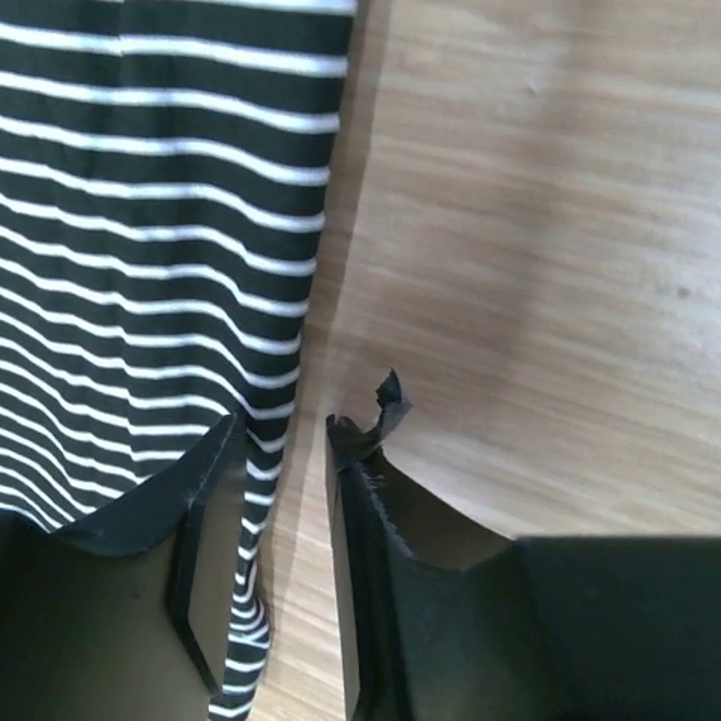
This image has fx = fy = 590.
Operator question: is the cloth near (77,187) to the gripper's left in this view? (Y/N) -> Y
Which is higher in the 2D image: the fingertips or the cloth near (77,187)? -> the cloth near (77,187)
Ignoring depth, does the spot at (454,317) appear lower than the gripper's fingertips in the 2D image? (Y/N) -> N
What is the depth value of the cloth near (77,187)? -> ~14.2 centimetres
